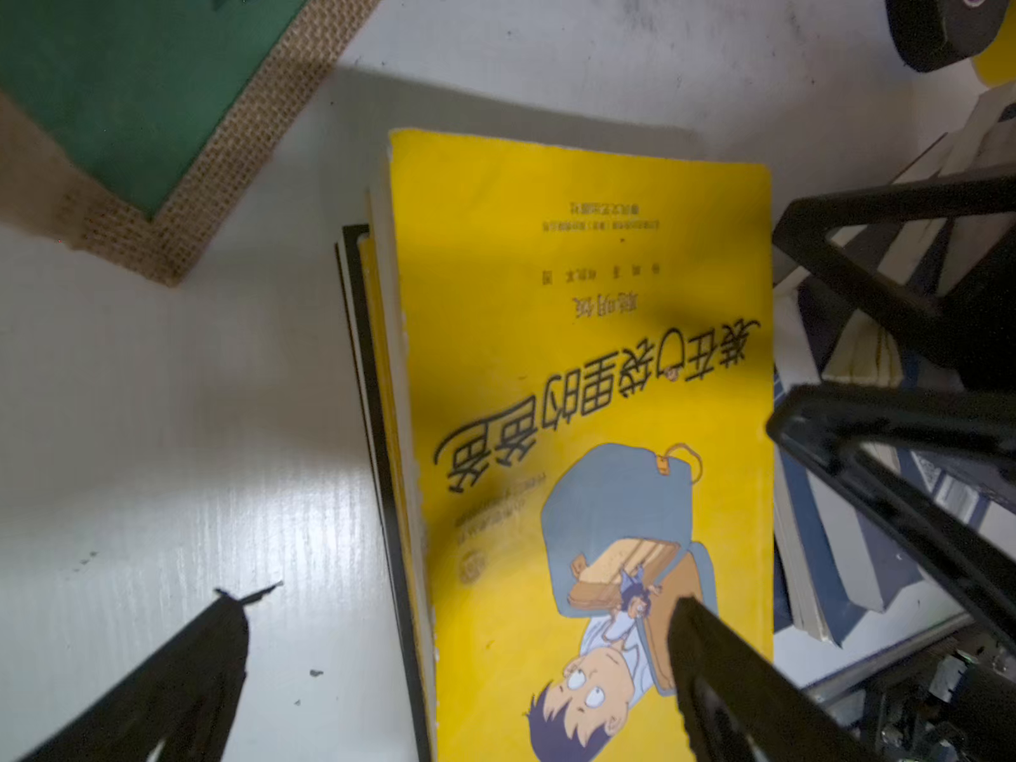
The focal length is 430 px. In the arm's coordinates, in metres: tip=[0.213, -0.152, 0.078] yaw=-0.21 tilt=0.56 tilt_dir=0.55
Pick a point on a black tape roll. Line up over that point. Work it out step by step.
Black tape roll: at (940, 30)
Going straight down, the gripper lands at: (428, 577)
Error right in the image: about 0.293 m
Error up in the image: about 0.208 m
Image right, in the arm's axes = (cos(yaw), sin(yaw)) = (cos(-0.21), sin(-0.21)) = (0.978, -0.208)
Image up, in the arm's axes = (-sin(yaw), cos(yaw)) = (0.208, 0.978)
Move = error right * image right + error up * image up = 0.293 * (0.978, -0.208) + 0.208 * (0.208, 0.978) = (0.330, 0.142) m
New position = tip + move = (0.213, -0.152) + (0.330, 0.142) = (0.543, -0.010) m
Length of the move = sqrt(0.330^2 + 0.142^2) = 0.359 m
Lined up already (within 0.02 m)? 0.359 >= 0.02, so no
